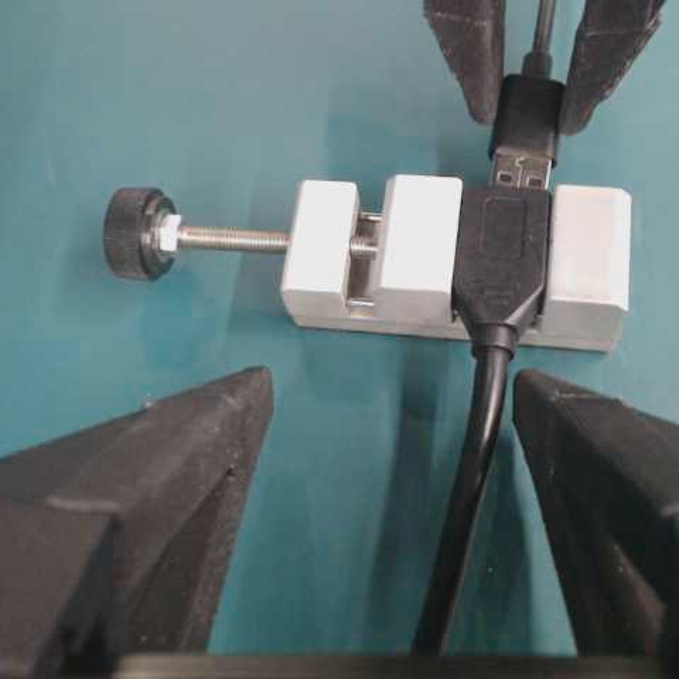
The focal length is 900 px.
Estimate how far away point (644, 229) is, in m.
0.194
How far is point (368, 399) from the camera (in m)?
0.182
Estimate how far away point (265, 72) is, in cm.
21.8
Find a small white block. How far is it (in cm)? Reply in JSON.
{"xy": [419, 227], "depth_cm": 17.1}
